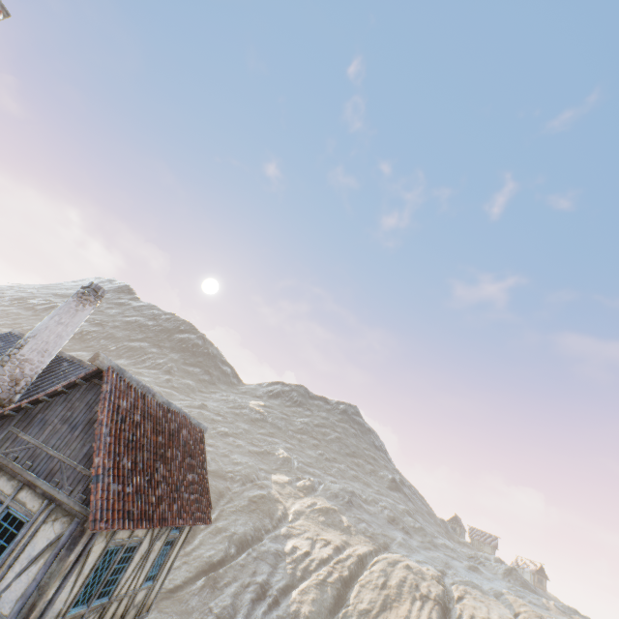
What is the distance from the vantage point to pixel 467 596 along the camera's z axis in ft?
119

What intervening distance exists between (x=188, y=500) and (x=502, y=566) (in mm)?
72850

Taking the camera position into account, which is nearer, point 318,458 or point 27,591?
point 27,591

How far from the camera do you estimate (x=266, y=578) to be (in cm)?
2980

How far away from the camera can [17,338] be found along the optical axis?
41.7 ft

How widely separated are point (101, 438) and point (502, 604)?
55.2 metres

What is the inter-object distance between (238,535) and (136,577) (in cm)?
3077

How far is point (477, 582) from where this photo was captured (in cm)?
4409

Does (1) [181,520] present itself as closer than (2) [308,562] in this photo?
Yes

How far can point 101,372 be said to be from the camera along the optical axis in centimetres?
855

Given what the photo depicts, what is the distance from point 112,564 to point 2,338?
33.0 feet

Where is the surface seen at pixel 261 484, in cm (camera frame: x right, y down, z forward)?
(-747, 2723, 4828)

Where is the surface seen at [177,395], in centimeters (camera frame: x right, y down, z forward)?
(-3378, 2190, 7919)

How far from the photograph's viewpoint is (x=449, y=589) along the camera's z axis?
38.7 metres

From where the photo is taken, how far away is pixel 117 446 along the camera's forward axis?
7930mm

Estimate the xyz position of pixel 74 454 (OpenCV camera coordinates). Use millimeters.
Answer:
(-5669, 3495, 7480)

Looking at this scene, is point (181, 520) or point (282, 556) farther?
point (282, 556)

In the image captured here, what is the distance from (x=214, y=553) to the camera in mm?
30516

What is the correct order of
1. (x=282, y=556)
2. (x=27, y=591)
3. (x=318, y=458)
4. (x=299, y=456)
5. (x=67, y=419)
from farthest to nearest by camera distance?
(x=318, y=458)
(x=299, y=456)
(x=282, y=556)
(x=67, y=419)
(x=27, y=591)

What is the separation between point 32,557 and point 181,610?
2582cm

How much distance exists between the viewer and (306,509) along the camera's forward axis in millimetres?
47281

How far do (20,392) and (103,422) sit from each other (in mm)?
3269

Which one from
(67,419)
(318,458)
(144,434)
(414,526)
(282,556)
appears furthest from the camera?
(318,458)
